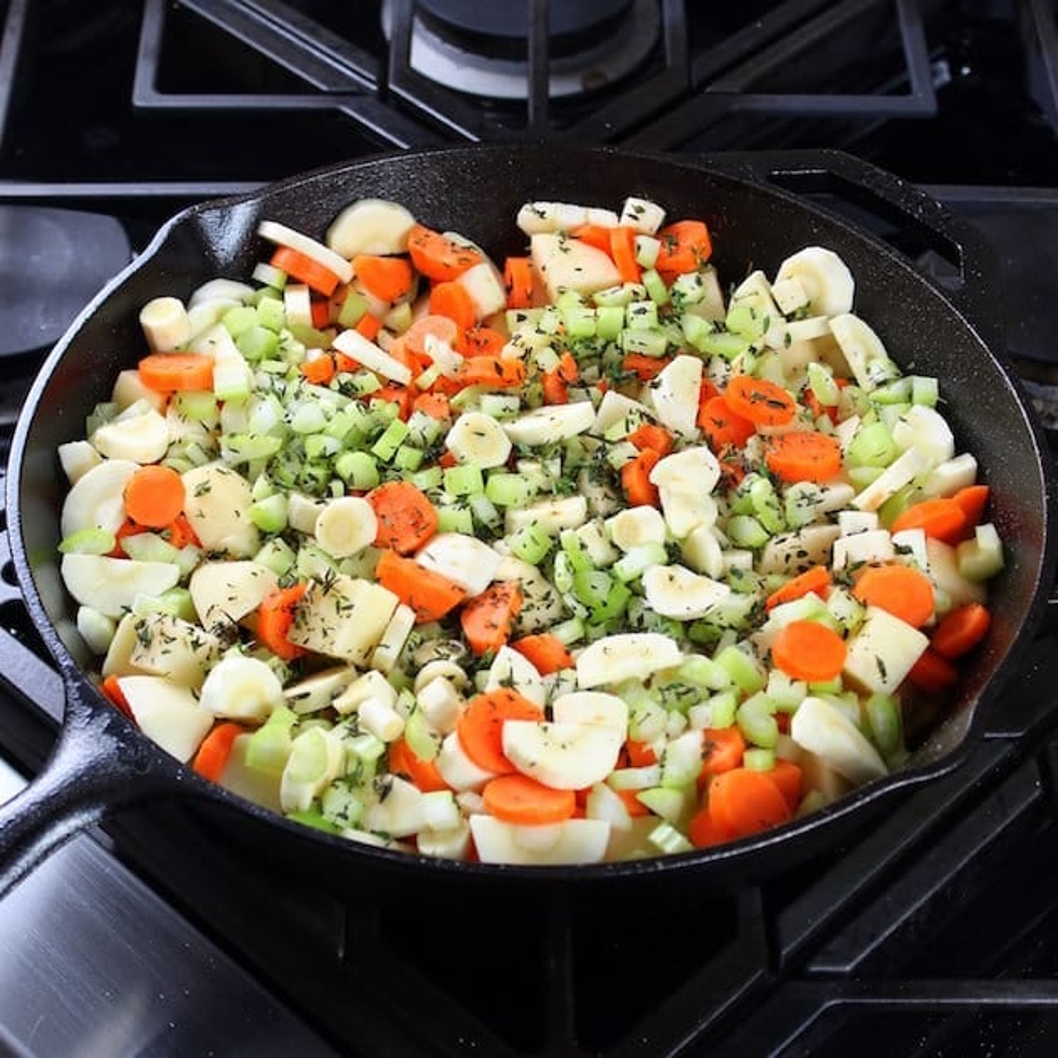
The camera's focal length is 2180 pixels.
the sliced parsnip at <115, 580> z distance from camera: 24.8 in
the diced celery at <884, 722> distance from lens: 24.0 in
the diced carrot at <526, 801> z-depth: 22.7 in
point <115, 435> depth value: 26.1 in
